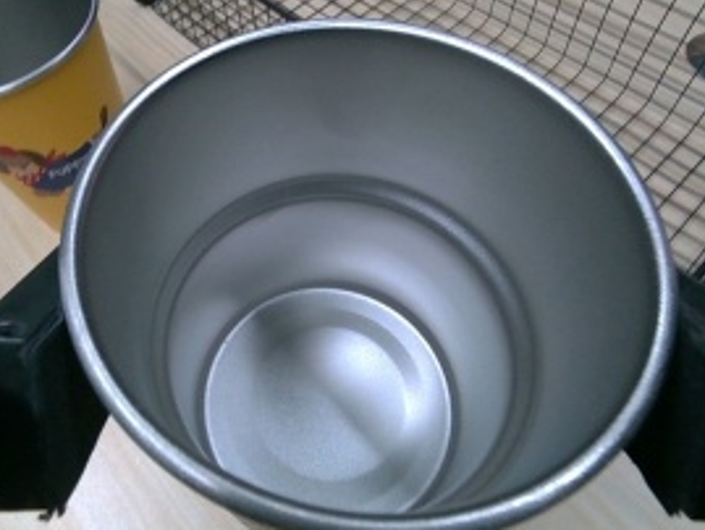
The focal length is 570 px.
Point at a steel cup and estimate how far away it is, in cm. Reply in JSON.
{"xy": [362, 295], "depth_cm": 12.7}
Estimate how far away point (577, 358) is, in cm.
7.9
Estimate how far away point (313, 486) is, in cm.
10.5
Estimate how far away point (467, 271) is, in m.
0.105
